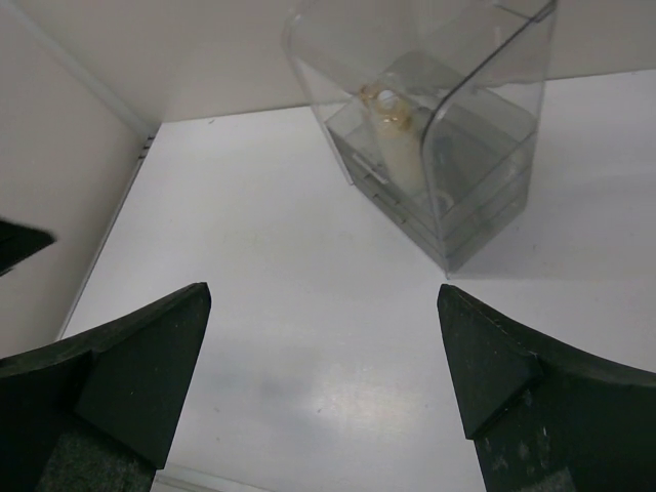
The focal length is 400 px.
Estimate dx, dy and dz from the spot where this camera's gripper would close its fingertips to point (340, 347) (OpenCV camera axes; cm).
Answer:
(1.1, 13.4, 43.9)

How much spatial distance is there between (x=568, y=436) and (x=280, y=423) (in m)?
0.56

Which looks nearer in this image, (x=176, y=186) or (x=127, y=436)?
(x=127, y=436)

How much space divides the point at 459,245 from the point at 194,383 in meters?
0.46

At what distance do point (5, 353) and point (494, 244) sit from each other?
0.87 metres

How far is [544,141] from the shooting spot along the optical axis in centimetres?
64.2

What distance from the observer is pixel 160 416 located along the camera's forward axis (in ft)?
0.37

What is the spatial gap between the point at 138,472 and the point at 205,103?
3.022 ft

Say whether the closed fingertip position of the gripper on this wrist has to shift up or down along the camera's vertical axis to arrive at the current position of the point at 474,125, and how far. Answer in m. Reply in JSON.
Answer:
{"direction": "up", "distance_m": 0.128}

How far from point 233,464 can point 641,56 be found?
2.886ft

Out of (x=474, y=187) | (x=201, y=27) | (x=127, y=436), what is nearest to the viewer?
(x=127, y=436)

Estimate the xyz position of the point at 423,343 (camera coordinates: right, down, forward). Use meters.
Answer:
(0.120, 0.139, 0.555)

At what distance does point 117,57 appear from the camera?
2.703 ft

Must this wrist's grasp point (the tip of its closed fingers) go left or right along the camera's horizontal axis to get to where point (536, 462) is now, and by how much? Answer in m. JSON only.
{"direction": "right", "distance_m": 0.044}

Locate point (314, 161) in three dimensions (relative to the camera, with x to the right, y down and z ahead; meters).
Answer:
(-0.044, -0.158, 0.780)

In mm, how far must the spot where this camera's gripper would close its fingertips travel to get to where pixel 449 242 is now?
392

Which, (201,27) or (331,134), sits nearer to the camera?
(331,134)

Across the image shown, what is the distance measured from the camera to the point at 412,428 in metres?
0.51

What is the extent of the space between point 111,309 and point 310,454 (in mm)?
486

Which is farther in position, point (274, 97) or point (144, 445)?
point (274, 97)

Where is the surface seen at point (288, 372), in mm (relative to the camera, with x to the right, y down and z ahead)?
(-72, 192, 596)

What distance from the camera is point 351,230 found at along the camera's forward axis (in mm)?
679

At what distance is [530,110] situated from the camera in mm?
428

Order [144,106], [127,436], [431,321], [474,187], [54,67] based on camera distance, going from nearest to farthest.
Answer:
[127,436], [474,187], [431,321], [54,67], [144,106]

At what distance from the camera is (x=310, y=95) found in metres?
0.54

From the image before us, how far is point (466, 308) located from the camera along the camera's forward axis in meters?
0.12

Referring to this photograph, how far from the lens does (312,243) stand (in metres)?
0.69
